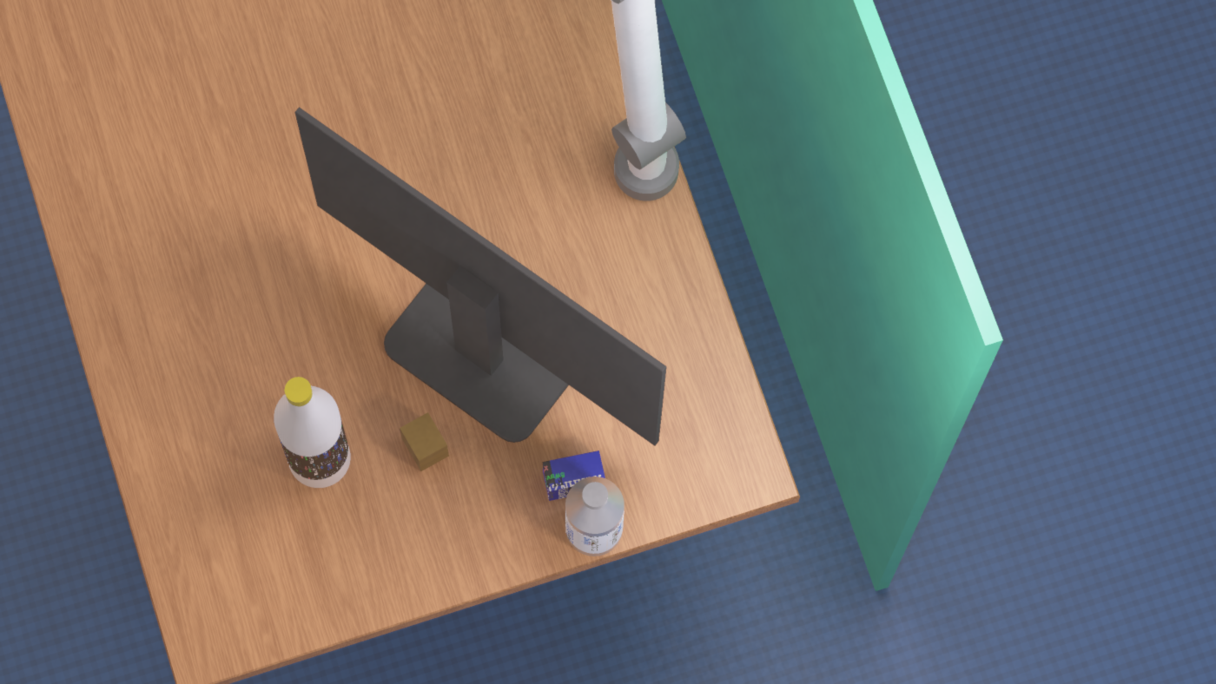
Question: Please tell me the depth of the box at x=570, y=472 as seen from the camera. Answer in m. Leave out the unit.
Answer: 3.65

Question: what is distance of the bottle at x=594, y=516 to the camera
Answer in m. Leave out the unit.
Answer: 3.54

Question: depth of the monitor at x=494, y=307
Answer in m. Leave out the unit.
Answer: 3.50

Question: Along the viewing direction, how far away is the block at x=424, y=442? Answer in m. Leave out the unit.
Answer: 3.65

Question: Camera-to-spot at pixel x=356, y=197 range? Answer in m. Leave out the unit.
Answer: 3.53

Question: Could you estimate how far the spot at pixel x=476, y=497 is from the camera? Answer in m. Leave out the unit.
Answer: 3.69

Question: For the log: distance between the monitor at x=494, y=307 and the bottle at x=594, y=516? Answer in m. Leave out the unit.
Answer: 0.27

